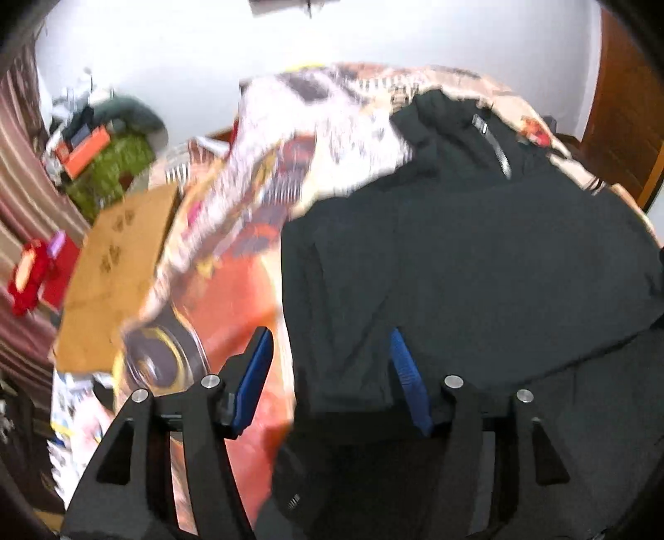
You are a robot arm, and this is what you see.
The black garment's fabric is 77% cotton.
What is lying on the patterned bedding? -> A black garment
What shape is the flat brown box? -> Rectangular
Tell me how far into the scene the large black hooded jacket @ (477, 258) sits, measured from the camera. -> roughly 7.6 inches
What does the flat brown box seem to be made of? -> Cardboard
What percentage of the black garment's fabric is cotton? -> The black garment's fabric is 77% cotton.
